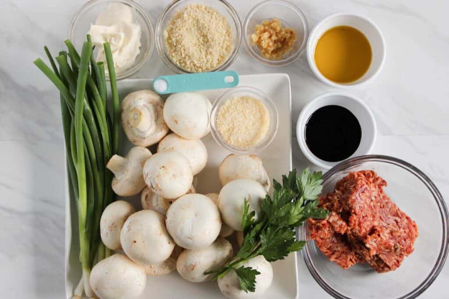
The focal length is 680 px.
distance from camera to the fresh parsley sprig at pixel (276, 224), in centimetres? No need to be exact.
60 centimetres
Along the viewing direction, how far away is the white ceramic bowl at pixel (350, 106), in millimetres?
677 millimetres
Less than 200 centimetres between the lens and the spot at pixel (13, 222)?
yep
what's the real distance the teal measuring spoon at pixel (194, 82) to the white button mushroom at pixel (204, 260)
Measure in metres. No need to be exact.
0.17 metres
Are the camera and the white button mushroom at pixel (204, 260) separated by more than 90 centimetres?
nope
